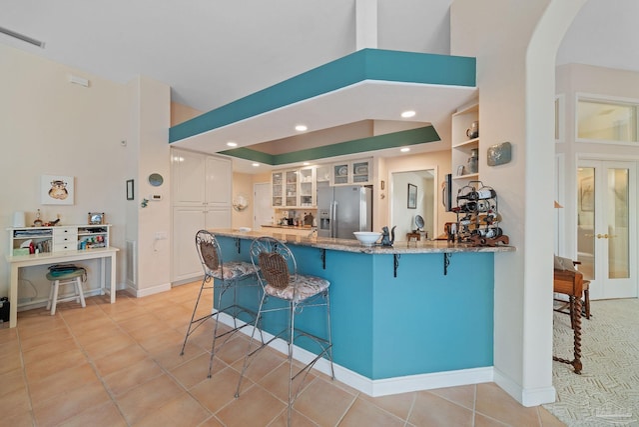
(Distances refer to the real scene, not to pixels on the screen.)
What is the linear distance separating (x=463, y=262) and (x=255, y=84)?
12.2 feet

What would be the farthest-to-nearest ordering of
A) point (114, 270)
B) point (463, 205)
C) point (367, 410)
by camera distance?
point (114, 270), point (463, 205), point (367, 410)

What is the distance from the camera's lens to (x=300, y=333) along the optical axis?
6.87 feet

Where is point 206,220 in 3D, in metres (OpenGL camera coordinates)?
(-2.07, -0.13, -4.47)

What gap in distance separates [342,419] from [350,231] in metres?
3.43

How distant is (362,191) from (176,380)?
3789 mm

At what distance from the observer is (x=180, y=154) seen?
407 centimetres

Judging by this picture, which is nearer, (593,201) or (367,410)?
(367,410)

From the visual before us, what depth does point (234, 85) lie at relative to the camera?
3.84m

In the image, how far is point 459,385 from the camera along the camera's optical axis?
5.91 ft

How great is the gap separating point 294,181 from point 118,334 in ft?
13.7

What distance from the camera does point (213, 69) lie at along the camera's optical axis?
3.43 meters

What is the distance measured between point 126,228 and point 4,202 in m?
1.23

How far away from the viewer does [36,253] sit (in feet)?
9.77

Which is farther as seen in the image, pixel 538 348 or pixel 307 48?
pixel 307 48

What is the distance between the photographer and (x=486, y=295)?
6.09ft

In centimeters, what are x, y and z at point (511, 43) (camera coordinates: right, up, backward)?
(135, 120, -173)

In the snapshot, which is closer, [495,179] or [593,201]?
[495,179]

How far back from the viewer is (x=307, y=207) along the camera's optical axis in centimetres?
562

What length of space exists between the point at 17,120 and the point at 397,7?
4623 millimetres

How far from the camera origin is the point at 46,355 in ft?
7.00

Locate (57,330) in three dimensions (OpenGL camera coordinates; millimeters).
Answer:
(-2764, -1232, -2586)

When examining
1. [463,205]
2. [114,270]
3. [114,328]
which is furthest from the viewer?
[114,270]
